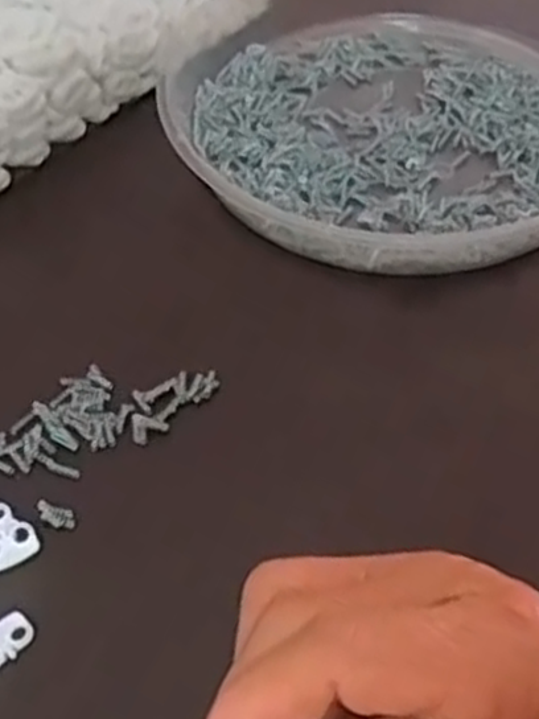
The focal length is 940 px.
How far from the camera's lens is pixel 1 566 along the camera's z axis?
0.336m

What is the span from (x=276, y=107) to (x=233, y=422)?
7.68 inches

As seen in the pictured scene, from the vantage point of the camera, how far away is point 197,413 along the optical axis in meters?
0.372

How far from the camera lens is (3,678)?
315 mm

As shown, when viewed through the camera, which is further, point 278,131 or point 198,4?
point 198,4

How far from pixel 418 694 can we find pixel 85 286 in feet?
0.842

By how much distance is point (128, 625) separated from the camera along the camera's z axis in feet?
1.076

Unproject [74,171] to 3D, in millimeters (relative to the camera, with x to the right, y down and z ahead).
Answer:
(-95, -93, 472)

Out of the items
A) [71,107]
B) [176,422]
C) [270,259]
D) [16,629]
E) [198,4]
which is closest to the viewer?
[16,629]

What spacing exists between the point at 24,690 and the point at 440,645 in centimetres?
16.2

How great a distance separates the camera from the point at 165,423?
1.206ft

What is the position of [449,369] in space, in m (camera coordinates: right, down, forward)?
(0.074, 0.004, 0.379)

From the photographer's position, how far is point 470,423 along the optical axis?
14.28 inches

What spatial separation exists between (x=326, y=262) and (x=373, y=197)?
0.155 ft

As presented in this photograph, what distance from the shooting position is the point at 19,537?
0.341m

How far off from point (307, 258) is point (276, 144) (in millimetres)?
79

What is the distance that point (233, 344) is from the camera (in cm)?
38.7

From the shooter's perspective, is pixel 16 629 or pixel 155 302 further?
pixel 155 302

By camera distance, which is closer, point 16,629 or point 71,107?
point 16,629

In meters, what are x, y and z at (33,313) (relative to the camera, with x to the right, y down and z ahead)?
(-0.097, -0.020, 0.405)

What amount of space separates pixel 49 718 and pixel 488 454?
173 mm

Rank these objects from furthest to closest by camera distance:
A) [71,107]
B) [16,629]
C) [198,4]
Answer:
[198,4], [71,107], [16,629]

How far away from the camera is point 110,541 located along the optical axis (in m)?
0.342
